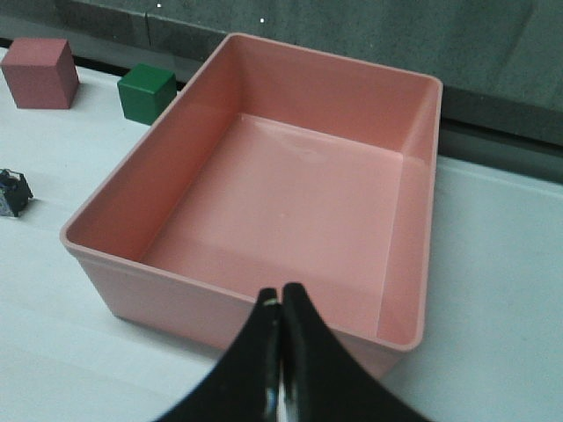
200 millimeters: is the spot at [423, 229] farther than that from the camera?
yes
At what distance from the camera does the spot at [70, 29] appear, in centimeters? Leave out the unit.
55.7
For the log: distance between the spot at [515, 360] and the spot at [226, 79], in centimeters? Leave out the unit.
39.3
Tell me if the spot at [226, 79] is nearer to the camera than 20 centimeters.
no
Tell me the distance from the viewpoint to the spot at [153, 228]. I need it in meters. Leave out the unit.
0.402
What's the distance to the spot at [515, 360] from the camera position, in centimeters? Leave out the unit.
36.2
